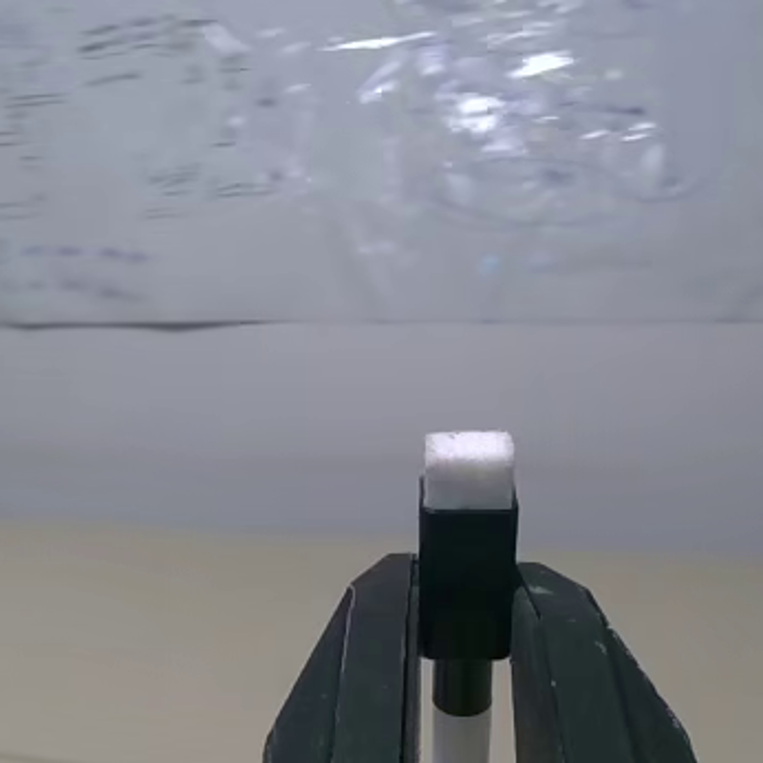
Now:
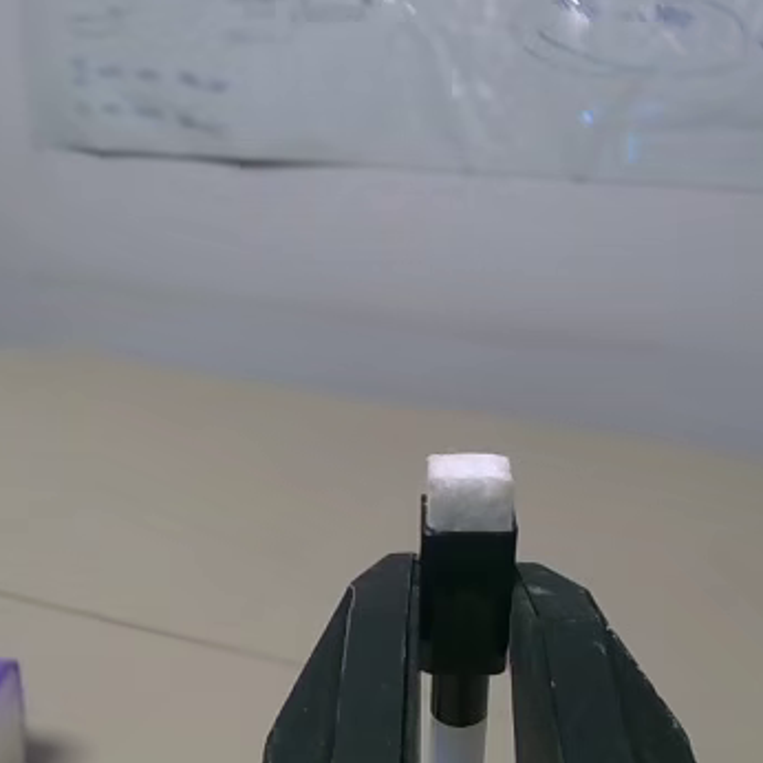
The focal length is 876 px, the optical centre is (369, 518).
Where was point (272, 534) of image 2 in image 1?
[257, 671]
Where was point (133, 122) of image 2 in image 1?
[56, 296]
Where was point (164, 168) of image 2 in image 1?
[89, 337]
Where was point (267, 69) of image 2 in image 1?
[186, 241]
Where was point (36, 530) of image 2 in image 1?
[14, 690]
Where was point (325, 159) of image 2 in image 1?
[247, 319]
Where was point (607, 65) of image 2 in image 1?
[501, 220]
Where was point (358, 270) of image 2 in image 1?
[286, 418]
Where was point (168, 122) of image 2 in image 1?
[92, 294]
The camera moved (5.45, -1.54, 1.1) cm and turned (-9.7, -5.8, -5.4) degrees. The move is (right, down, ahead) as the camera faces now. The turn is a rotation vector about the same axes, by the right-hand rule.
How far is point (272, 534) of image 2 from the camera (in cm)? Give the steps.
Same point in image 1: (257, 671)
Lens distortion: small
Without the rotation = (257, 671) rotated by (9.7, 5.8, 5.4) degrees = (341, 514)
Parallax in x = 341 - 272 = 69 px
Pixels from centre = 341 - 369 = -28 px
Depth = (focal length · move right - pixels from centre · move ahead) / parallax = (876 · 5.45 - (-28) · 1.1) / 69 = (4774.2 - (-30.8)) / 69 = 4805 / 69 = 69.6 cm
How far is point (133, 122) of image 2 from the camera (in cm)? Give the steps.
Same point in image 1: (56, 296)
Lens distortion: small
Without the rotation = (56, 296) rotated by (9.7, 5.8, 5.4) degrees = (167, 113)
Parallax in x = 167 - 133 = 34 px
Pixels from centre = 167 - 369 = -202 px
Depth = (focal length · move right - pixels from centre · move ahead) / parallax = (876 · 5.45 - (-202) · 1.1) / 34 = (4774.2 - (-222.2)) / 34 = 4996.4 / 34 = 147.0 cm
